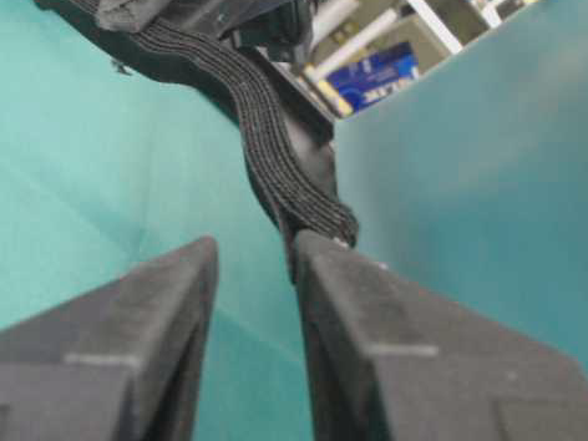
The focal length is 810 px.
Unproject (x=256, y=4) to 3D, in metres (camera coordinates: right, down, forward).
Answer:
(-0.010, -0.058, 0.217)

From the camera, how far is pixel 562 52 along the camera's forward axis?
0.76 meters

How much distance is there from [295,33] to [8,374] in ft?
0.65

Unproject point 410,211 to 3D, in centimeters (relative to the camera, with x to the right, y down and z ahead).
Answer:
(10.9, -0.9, 76.4)

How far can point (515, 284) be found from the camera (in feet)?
2.04

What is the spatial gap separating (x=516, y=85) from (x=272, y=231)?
279mm

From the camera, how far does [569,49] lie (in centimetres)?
75.2

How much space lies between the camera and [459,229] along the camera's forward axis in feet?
2.31

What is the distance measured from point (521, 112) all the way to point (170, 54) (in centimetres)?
61.2

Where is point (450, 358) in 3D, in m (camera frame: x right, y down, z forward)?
(0.016, 0.014, 0.084)

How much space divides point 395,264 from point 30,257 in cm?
38.9

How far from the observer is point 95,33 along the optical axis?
0.593ft

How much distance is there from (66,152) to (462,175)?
0.38m

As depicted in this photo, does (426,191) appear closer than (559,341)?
No

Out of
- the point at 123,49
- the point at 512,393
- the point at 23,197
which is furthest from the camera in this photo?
the point at 23,197

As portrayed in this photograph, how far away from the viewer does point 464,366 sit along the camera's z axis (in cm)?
8.2

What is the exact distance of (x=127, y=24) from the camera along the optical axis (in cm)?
17.5

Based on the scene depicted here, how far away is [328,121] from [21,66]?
47.3 cm

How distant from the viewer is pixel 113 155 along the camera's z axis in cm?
54.4

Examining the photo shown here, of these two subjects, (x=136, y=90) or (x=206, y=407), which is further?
(x=136, y=90)

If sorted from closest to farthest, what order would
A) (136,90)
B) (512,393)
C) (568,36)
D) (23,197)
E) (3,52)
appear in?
(512,393)
(23,197)
(3,52)
(136,90)
(568,36)

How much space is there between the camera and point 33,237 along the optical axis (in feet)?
1.41

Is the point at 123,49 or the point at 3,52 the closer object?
the point at 123,49
